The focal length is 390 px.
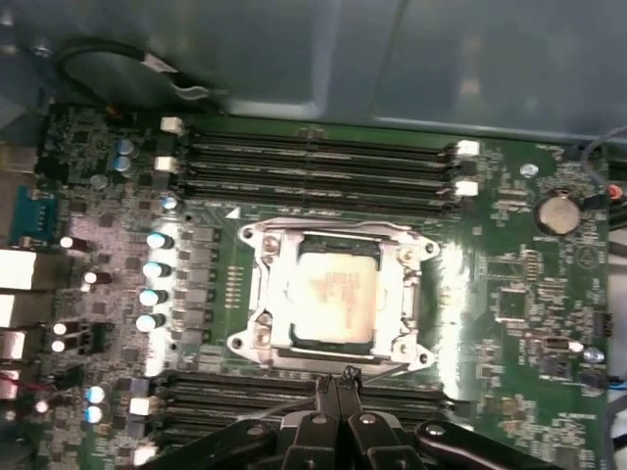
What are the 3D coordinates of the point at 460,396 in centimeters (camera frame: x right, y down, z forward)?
(7.6, 7.9, 19.7)

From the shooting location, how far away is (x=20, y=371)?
182 mm

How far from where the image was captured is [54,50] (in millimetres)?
156

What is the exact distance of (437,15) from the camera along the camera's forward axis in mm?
124

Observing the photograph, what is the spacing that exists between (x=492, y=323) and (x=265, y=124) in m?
0.159

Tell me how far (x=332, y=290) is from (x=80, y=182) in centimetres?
14.6

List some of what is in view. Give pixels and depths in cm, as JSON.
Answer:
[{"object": "green motherboard", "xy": [509, 245], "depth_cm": 20.6}, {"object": "cpu", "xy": [333, 298], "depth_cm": 19.3}]

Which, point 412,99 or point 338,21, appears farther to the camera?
point 412,99

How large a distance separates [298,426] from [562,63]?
0.157 metres

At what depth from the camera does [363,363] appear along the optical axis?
0.195 meters

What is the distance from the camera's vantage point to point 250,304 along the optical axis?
0.199 m

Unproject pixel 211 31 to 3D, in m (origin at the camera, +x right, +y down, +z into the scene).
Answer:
(-0.039, -0.080, 0.147)

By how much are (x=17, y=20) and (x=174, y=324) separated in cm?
14.2

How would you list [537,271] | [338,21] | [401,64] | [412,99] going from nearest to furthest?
[338,21]
[401,64]
[412,99]
[537,271]

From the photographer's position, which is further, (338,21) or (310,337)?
(310,337)

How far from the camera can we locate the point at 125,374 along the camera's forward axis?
19.6cm

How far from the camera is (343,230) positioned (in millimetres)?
203

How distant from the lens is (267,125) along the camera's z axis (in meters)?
0.210
